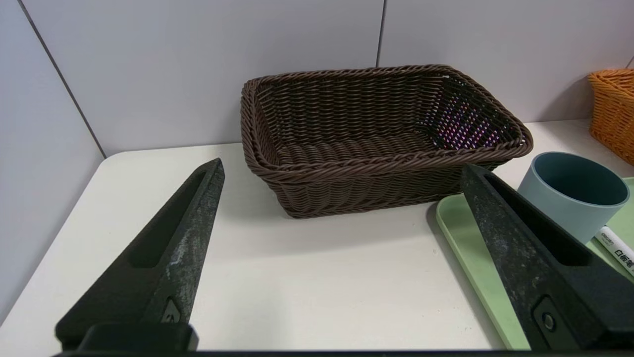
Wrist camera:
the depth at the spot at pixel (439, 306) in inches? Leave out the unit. 11.5
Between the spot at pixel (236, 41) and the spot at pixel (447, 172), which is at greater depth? spot at pixel (236, 41)
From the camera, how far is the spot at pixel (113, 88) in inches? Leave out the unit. 16.0
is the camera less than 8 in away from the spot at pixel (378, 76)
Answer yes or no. no
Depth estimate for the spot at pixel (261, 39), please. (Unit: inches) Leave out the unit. 15.4
